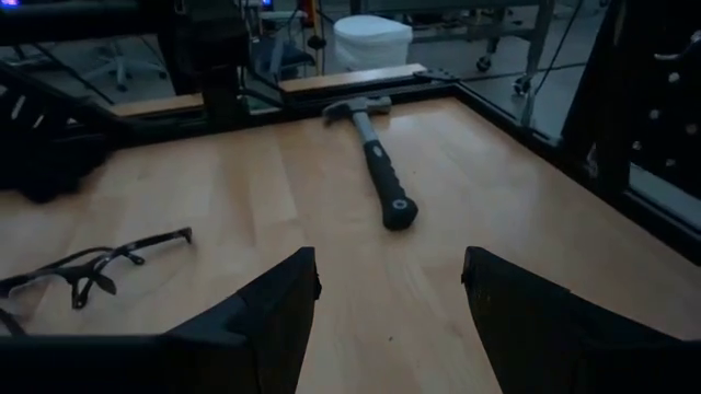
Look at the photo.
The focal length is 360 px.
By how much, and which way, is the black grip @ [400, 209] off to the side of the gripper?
3.2 centimetres right
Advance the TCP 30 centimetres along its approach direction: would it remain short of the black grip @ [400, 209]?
No
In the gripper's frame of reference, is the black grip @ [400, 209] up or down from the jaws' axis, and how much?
7.0 centimetres down
